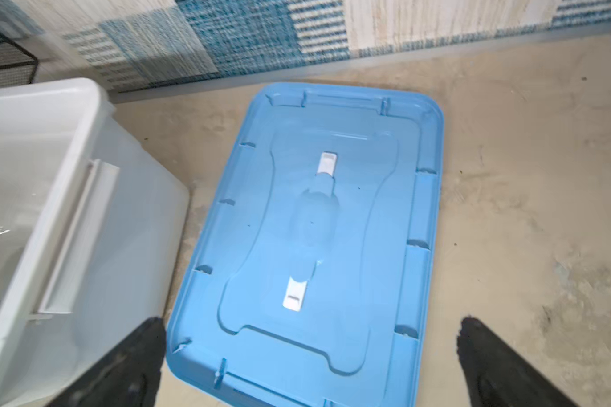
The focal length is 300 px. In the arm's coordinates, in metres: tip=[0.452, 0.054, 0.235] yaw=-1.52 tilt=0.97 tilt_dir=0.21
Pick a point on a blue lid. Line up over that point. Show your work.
Blue lid: pixel (295, 334)
Going straight down, the gripper lands at: (363, 337)
Offset right in the image ≈ -0.065 m
Offset up in the image ≈ 0.003 m
Image right, in the arm's axes = (cos(yaw), sin(yaw)) = (cos(-1.52), sin(-1.52)) = (0.051, -0.999)
Image up, in the arm's axes = (-sin(yaw), cos(yaw)) = (0.999, 0.051)
Move = offset right · image right + offset up · image up = -0.065 · (0.051, -0.999) + 0.003 · (0.999, 0.051) = (0.000, 0.065) m
Target = tip + move = (0.452, 0.054) + (0.000, 0.065) = (0.452, 0.119) m
Length of the move = √(0.000² + 0.065²) = 0.065 m
Already lined up (within 0.02 m)? 0.065 ≥ 0.02, so no
